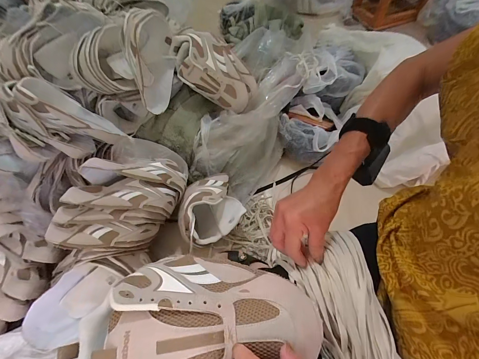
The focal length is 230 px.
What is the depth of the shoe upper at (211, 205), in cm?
67.5
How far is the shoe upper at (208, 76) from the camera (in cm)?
74.3
